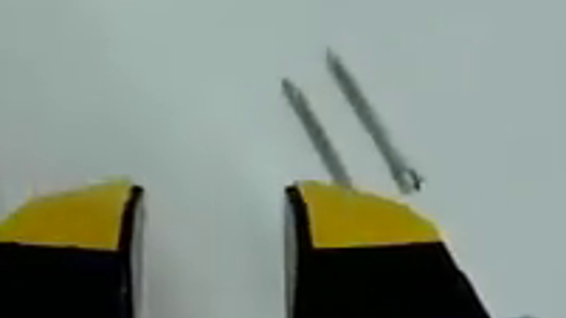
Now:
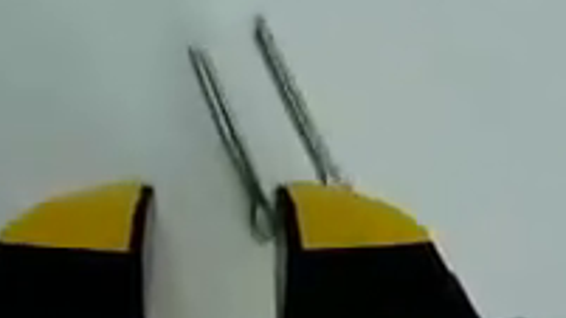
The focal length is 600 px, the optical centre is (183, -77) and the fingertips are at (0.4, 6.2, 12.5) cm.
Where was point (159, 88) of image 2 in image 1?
[260, 121]
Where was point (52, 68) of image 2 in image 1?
[170, 116]
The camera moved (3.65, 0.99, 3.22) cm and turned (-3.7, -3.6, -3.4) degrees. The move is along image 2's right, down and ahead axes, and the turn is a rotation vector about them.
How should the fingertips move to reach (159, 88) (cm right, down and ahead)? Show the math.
Match in image 1: (260, 121)
Lens distortion: small
Corrected for the turn = (260, 121) rotated by (3.7, 3.6, 3.4) degrees = (286, 86)
Parallax in x = 286 - 159 = 127 px
Pixels from centre = 286 - 183 = 103 px
Depth = (focal length * move right - pixels from centre * move ahead) / parallax = (600 * 3.65 - 103 * 3.22) / 127 = (2190 - 331.66) / 127 = 1858.34 / 127 = 14.6 cm
Right of the camera = (x - centre x) * depth / focal length = (159 - 183) * 14.6 / 600 = -0.6 cm
Down from the camera = (y - centre y) * depth / focal length = (88 - (-77)) * 14.6 / 600 = 4.0 cm
From the fingertips = (right, down, depth) - fingertips = (-0.6, 4.0, 14.6) - (0.4, 6.2, 12.5) = (-1.0, -2.2, 2.1) cm
Would closing now pinch that exact spot? no
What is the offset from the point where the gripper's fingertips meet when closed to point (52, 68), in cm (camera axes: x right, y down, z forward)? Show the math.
Match in image 1: (170, 116)
Lens distortion: small
Corrected for the turn = (170, 116) rotated by (3.7, 3.6, 3.4) degrees = (198, 74)
Parallax in x = 198 - 52 = 146 px
Pixels from centre = 198 - 183 = 15 px
Depth = (focal length * move right - pixels from centre * move ahead) / parallax = (600 * 3.65 - 15 * 3.22) / 146 = (2190 - 48.3) / 146 = 2141.7 / 146 = 14.7 cm
Right of the camera ≈ -3.3 cm
Down from the camera ≈ 3.7 cm
From the fingertips = (right, down, depth) - fingertips = (-3.3, 3.7, 14.7) - (0.4, 6.2, 12.5) = (-3.7, -2.5, 2.2) cm
Would closing now pinch that exact spot? no
